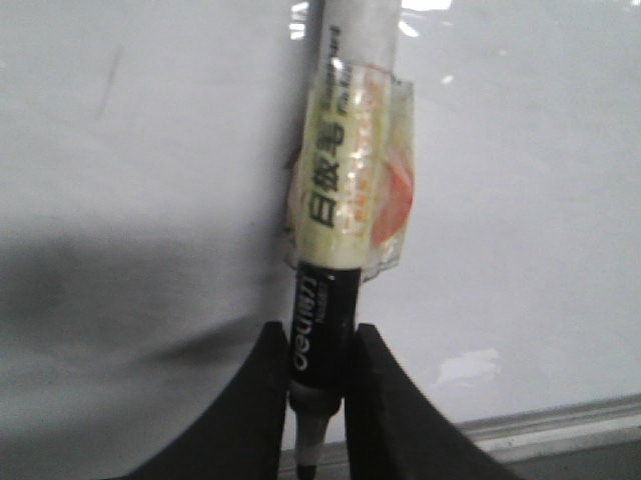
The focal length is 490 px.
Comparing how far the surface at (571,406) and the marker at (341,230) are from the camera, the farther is the surface at (571,406).
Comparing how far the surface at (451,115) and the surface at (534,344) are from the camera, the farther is the surface at (534,344).
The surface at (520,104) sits 12.1 cm from the camera.
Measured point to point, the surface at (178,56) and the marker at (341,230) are 5.0 cm apart.
